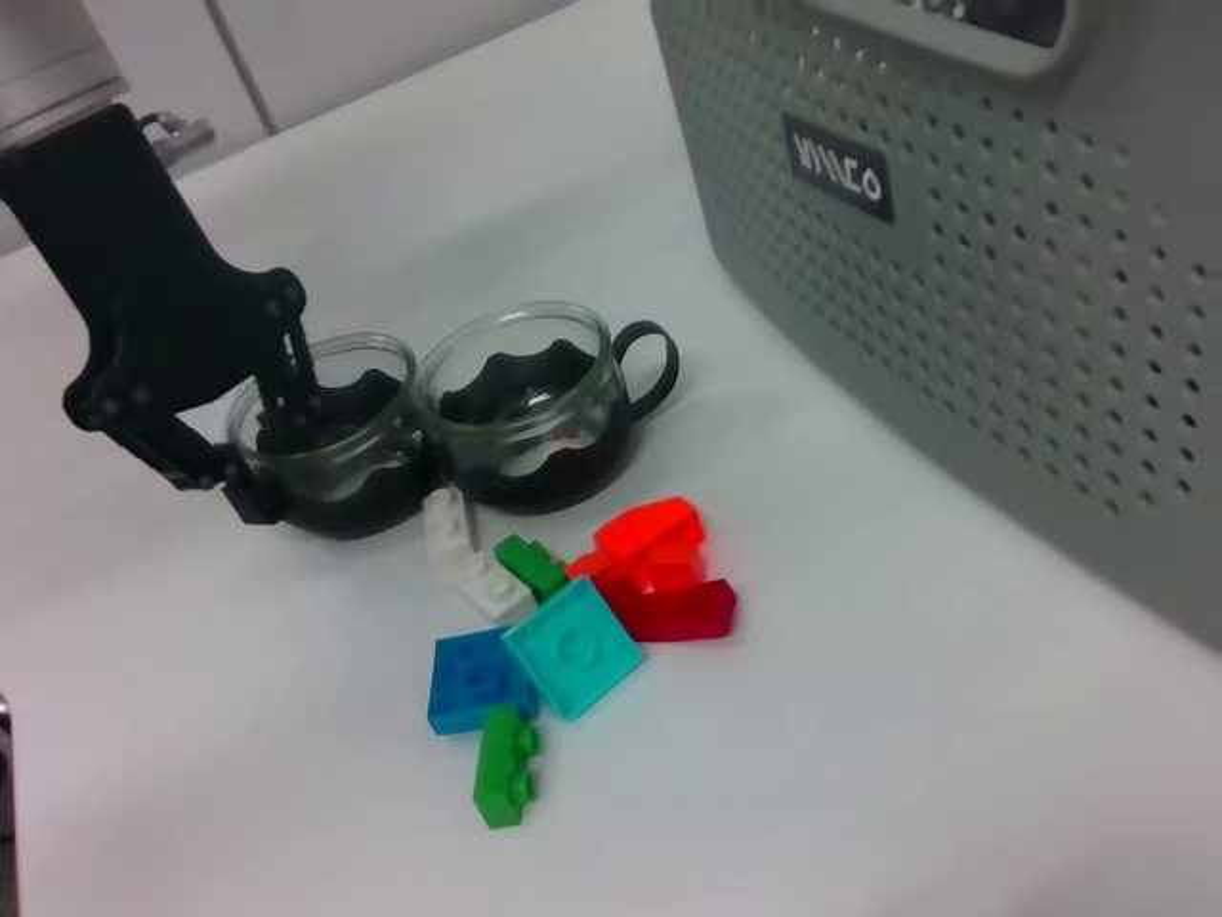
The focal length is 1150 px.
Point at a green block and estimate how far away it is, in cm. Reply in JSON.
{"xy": [510, 740], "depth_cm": 34.1}
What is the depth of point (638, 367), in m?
0.48
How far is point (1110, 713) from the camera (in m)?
0.31
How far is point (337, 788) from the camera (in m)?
0.36
